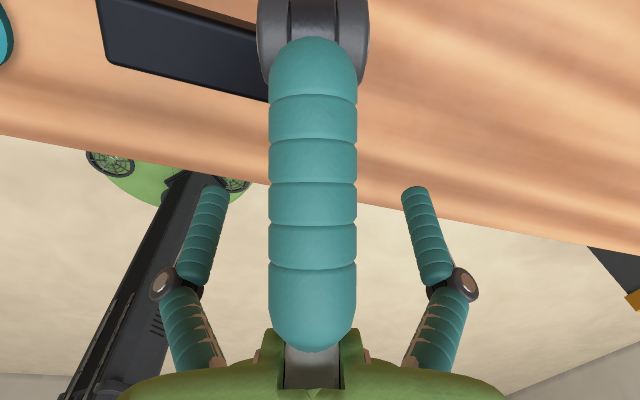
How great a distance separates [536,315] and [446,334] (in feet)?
9.668

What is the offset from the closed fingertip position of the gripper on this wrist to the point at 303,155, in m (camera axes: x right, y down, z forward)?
(0.000, 0.017, -0.090)

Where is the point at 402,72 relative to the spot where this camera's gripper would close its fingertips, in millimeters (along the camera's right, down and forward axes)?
(53, -56, 53)

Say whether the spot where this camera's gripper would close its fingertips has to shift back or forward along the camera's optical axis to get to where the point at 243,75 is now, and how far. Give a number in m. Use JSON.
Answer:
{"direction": "back", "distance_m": 0.050}

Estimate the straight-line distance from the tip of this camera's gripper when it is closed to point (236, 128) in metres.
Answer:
0.098

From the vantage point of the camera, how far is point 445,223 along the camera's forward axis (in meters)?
1.573

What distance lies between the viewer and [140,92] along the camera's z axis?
18.7cm

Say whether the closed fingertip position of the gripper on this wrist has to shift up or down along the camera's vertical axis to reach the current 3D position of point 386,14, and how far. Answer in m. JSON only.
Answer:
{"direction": "up", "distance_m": 0.078}

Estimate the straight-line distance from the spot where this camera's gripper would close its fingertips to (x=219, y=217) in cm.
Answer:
5.5

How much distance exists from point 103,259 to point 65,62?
189.7 cm

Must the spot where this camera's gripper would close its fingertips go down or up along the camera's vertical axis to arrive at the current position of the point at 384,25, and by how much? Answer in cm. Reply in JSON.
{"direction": "up", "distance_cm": 7.4}

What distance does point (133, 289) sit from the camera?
66.8cm

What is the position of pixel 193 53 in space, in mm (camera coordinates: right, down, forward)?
(-32, -38, 77)

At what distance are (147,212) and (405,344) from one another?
2.368 m

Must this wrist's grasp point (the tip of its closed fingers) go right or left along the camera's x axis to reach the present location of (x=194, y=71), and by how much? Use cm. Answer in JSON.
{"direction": "left", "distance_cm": 3.2}

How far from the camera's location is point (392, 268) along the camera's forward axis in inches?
72.63

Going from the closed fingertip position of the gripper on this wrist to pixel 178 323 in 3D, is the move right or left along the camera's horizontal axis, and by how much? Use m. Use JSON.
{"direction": "left", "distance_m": 0.046}

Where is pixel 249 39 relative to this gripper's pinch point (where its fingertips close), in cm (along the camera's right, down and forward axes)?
(-1.6, -1.8, -5.6)

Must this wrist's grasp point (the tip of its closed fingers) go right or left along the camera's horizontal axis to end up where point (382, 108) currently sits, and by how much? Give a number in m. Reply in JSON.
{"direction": "right", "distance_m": 0.044}

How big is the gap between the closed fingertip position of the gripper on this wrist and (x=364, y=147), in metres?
0.098
